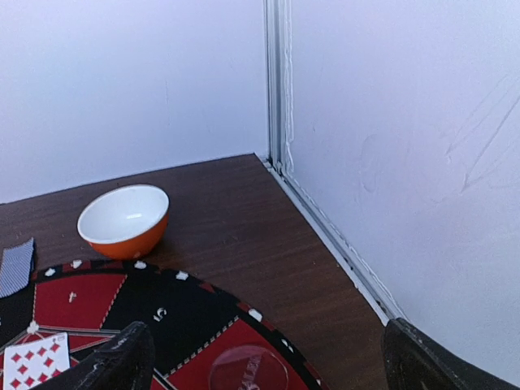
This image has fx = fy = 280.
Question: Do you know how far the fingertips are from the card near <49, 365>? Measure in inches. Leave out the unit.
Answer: 9.4

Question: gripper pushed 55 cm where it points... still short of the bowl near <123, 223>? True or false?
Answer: False.

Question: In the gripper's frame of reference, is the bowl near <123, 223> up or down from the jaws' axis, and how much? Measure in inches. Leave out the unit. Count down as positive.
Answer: 3.1

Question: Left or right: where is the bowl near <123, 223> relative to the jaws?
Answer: left

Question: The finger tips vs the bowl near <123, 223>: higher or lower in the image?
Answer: Lower.

